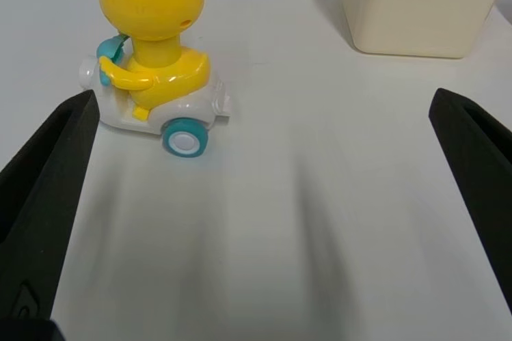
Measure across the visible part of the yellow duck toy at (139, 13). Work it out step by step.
Physical size ≈ 4.7 cm
Endpoints: (106, 17), (202, 8)
Size in the image = √((202 − 106)² + (17 − 8)²) = 96 px
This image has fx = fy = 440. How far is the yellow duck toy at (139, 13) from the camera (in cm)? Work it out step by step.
Depth = focal length × physical size / size in the image = 440 × 4.7 / 96 = 21.5 cm
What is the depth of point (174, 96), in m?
0.24
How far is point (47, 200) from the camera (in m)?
0.09
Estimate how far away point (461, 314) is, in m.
0.19
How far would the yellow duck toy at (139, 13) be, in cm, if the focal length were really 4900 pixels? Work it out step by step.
Depth = focal length × physical size / size in the image = 4900 × 4.7 / 96 = 239.9 cm
